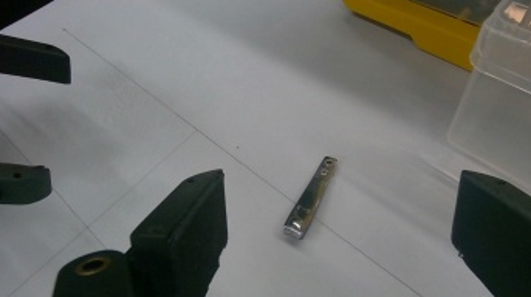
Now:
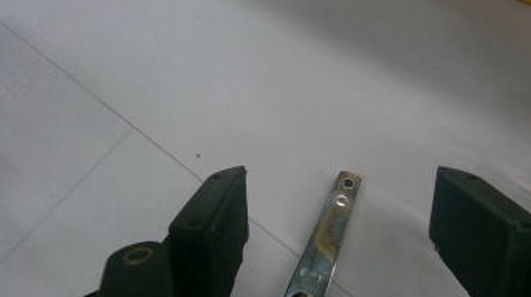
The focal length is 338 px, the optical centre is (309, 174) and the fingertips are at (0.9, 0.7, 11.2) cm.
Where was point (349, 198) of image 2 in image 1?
[328, 170]
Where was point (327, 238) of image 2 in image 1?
[314, 191]
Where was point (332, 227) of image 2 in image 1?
[318, 185]
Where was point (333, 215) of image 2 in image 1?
[319, 180]
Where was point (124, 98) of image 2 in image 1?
[192, 112]
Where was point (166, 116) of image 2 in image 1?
[218, 124]
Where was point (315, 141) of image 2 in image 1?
[310, 140]
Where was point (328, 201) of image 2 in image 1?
[316, 174]
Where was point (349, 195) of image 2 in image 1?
[328, 169]
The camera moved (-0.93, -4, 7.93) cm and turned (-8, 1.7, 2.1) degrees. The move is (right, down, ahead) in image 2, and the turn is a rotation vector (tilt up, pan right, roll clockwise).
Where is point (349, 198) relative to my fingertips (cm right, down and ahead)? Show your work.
In image 1: (328, 170)
Lens distortion: small
Without the rotation = (328, 170) rotated by (8, -1.7, -2.1) degrees = (317, 122)
Parallax in y = 122 - 198 = -76 px
Pixels from centre = 122 - 174 = -52 px
Depth = (focal length × move down - pixels from centre × move ahead) / parallax = (338 × (-4) - (-52) × 7.93) / (-76) = (-1352 - (-412.36)) / (-76) = -939.64 / (-76) = 12.4 cm
Right of the camera = (x - centre x) × depth / focal length = (349 - 309) × 12.4 / 338 = 1.5 cm
Down from the camera = (y - centre y) × depth / focal length = (198 - 174) × 12.4 / 338 = 0.9 cm
From the fingertips = (right, down, depth) - fingertips = (1.5, 0.9, 12.4) - (0.9, 0.7, 11.2) = (0.6, 0.2, 1.2) cm
Would closing now pinch that exact spot? maybe
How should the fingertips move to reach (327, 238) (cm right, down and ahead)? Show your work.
In image 1: (314, 191)
Lens distortion: small
Without the rotation = (314, 191) rotated by (8, -1.7, -2.1) degrees = (304, 144)
Parallax in y = 144 - 238 = -94 px
Pixels from centre = 144 - 174 = -30 px
Depth = (focal length × move down - pixels from centre × move ahead) / parallax = (338 × (-4) - (-30) × 7.93) / (-94) = (-1352 - (-237.9)) / (-94) = -1114.1 / (-94) = 11.9 cm
Right of the camera = (x - centre x) × depth / focal length = (327 - 309) × 11.9 / 338 = 0.6 cm
Down from the camera = (y - centre y) × depth / focal length = (238 - 174) × 11.9 / 338 = 2.3 cm
From the fingertips = (right, down, depth) - fingertips = (0.6, 2.3, 11.9) - (0.9, 0.7, 11.2) = (-0.3, 1.6, 0.7) cm
Would closing now pinch that exact spot? maybe
